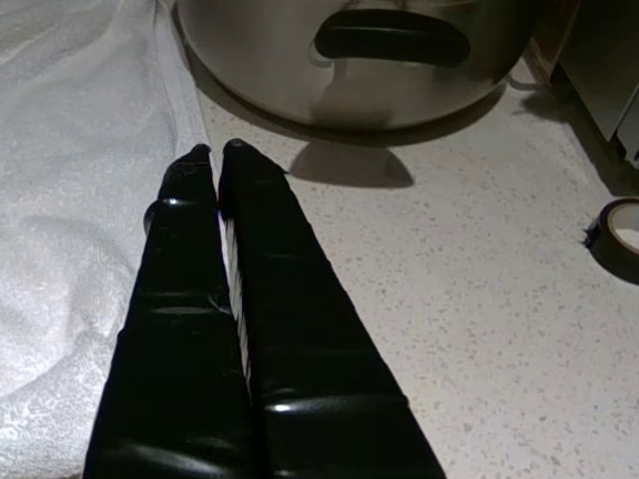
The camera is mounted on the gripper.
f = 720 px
Q: What's the additional depth of pixel column 284, row 81 compared with pixel column 457, row 42, in meters?
A: About 0.083 metres
Q: Given pixel column 71, row 373 and pixel column 243, row 47, return the one closer to the camera.
A: Pixel column 71, row 373
Q: Pixel column 598, row 279 is how far from the camera, in meters?
A: About 0.414 metres
Q: What's the depth to pixel column 477, row 78, in meters?
A: About 0.433 metres
